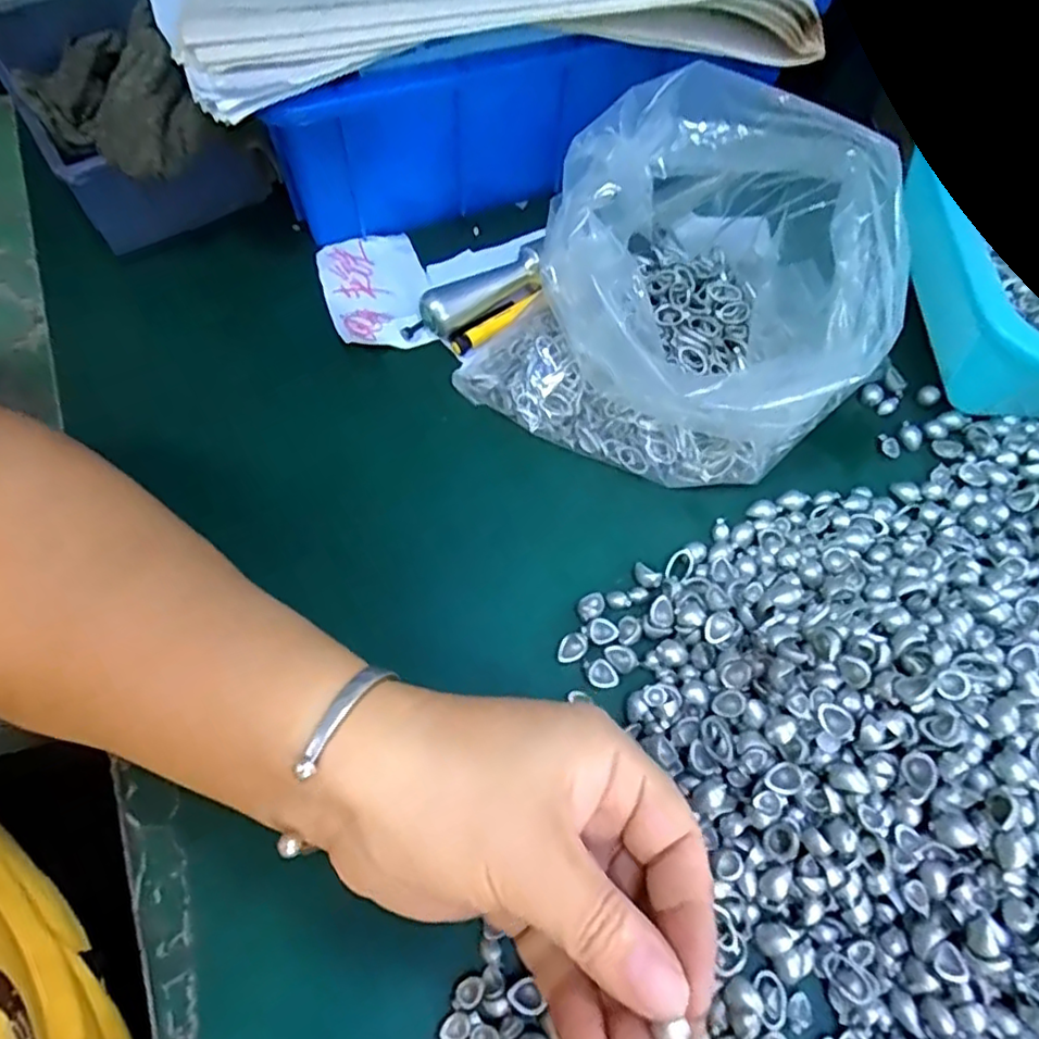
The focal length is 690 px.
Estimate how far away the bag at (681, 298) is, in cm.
29.8
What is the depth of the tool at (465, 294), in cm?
33.8
